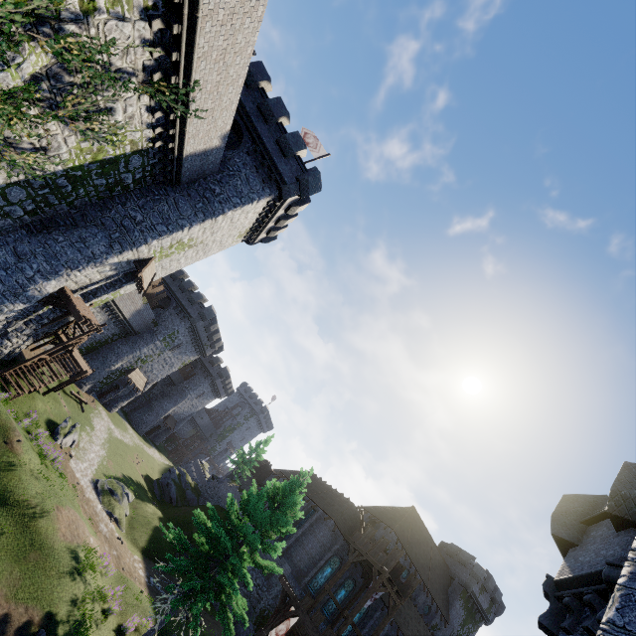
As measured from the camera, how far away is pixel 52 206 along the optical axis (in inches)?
610

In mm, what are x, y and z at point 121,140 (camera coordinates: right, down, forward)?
(-8342, -7539, 13516)

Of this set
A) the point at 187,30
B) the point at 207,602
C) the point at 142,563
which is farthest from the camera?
the point at 142,563

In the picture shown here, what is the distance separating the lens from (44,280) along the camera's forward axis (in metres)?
15.5

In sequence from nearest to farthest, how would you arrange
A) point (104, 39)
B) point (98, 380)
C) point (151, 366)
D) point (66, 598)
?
point (104, 39) → point (66, 598) → point (98, 380) → point (151, 366)

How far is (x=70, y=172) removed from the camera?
550 inches

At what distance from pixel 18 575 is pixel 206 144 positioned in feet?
65.7

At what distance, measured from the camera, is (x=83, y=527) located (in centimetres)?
1756

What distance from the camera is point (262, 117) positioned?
21625 millimetres

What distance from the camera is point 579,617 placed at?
869 centimetres

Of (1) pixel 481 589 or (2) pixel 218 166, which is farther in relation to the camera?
(1) pixel 481 589

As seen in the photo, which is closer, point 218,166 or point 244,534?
point 244,534

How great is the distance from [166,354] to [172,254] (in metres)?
25.0

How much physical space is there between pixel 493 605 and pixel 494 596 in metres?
1.55

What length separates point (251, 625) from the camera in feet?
83.4

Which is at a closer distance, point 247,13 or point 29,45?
point 29,45

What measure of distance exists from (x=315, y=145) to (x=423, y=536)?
164ft

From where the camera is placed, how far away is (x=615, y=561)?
7871 millimetres

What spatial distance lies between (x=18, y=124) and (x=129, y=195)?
7837mm

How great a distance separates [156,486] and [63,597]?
31382 millimetres

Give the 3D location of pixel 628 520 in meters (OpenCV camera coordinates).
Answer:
(8.22, 5.36, 8.42)

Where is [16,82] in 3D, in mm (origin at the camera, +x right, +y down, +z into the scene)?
(-8343, -6501, 8797)

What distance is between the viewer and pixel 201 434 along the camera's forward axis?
74062mm
